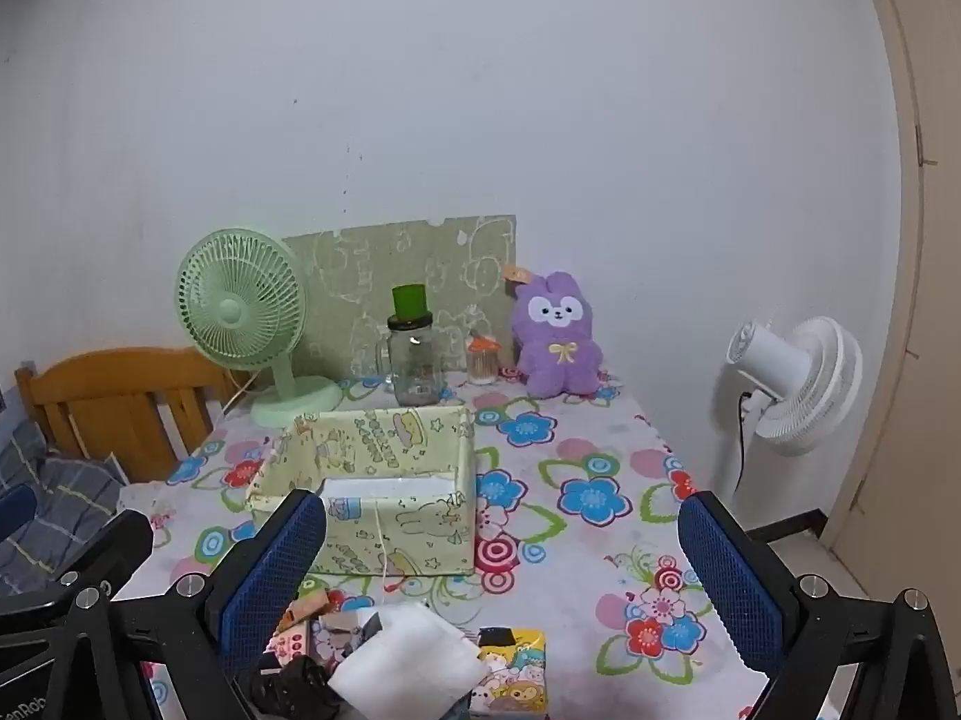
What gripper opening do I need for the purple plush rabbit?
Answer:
12.0 cm
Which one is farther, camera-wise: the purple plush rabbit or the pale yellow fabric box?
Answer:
the purple plush rabbit
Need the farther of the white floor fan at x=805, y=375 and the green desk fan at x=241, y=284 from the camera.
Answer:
the white floor fan
